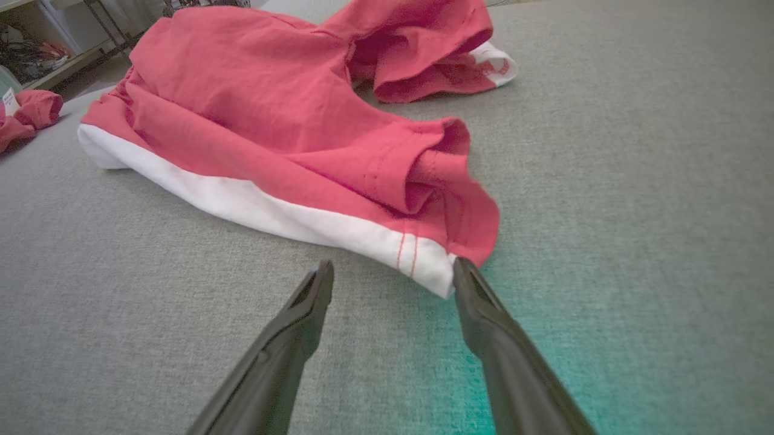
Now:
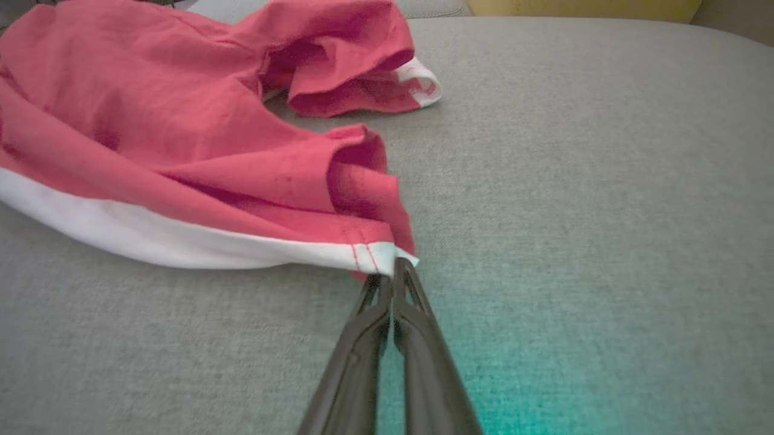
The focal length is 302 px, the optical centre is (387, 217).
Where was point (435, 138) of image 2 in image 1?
[512, 113]
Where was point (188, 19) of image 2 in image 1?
[283, 17]
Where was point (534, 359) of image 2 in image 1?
[639, 301]
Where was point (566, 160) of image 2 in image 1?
[648, 126]
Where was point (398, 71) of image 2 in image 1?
[473, 54]
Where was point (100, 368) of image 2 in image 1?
[243, 314]
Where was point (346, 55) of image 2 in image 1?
[427, 41]
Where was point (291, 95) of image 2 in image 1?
[377, 84]
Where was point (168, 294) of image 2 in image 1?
[293, 253]
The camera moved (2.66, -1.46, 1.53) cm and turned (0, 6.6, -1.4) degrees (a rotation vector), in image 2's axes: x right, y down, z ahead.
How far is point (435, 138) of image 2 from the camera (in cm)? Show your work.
Match in image 1: (512, 113)
Lens distortion: small
Corrected for the turn = (512, 113) rotated by (0, -6.6, 1.4) degrees = (475, 120)
Disparity in x = 475 - 435 = 40 px
Pixels from centre = 475 - 387 = 88 px
Depth = (focal length × move right - pixels from centre × move ahead) / disparity = (302 × 2.66 - 88 × 1.53) / 40 = (803.32 - 134.64) / 40 = 668.68 / 40 = 16.7 cm
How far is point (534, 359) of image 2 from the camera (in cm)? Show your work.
Match in image 1: (639, 301)
Lens distortion: small
Corrected for the turn = (639, 301) rotated by (0, -6.6, 1.4) degrees = (583, 299)
Disparity in y = 299 - 359 = -60 px
Pixels from centre = 299 - 217 = 82 px
Depth = (focal length × move down - pixels from centre × move ahead) / disparity = (302 × (-1.46) - 82 × 1.53) / (-60) = (-440.92 - 125.46) / (-60) = -566.38 / (-60) = 9.4 cm
